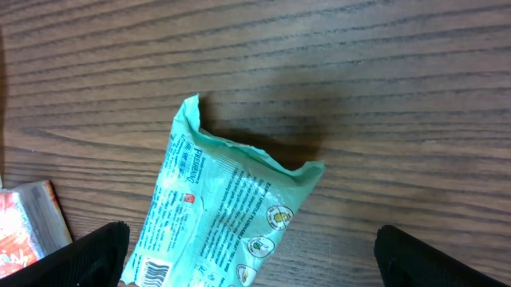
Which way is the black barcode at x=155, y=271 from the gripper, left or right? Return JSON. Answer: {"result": "left"}
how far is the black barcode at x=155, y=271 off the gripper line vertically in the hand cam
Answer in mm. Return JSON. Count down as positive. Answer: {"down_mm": 57}
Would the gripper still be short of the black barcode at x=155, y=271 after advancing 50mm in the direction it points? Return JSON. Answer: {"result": false}
